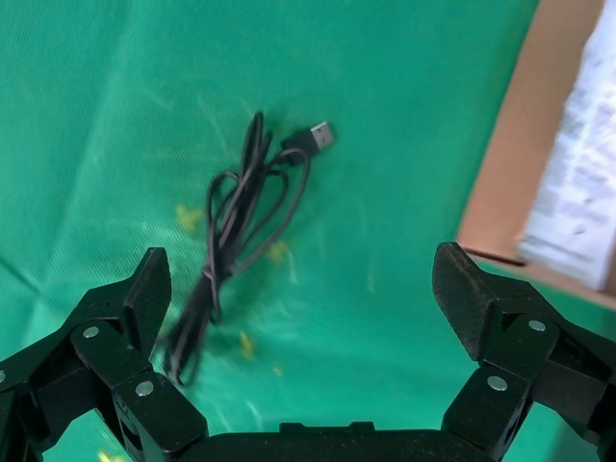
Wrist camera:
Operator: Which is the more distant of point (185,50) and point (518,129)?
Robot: point (518,129)
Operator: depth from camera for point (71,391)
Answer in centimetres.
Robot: roughly 9.1 cm
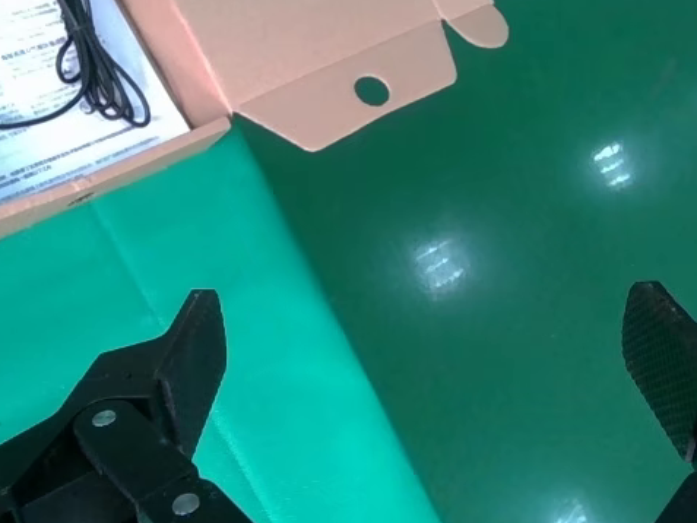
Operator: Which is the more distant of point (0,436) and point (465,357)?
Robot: point (465,357)
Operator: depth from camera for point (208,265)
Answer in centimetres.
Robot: roughly 41.6 cm
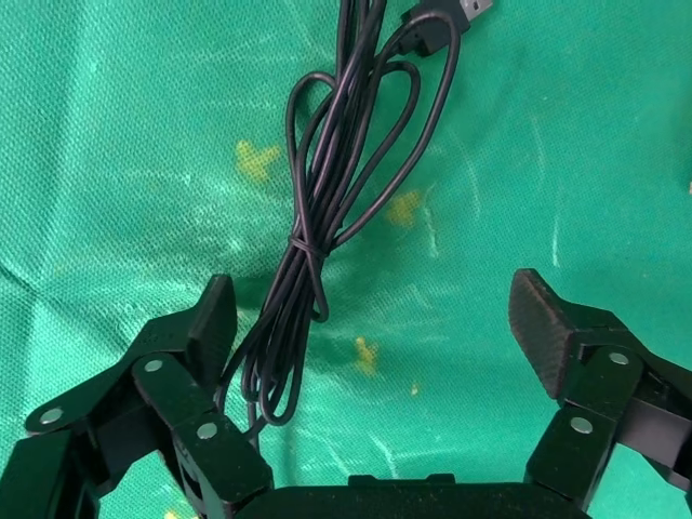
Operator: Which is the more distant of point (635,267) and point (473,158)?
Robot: point (635,267)
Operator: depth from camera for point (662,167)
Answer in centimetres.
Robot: roughly 20.2 cm
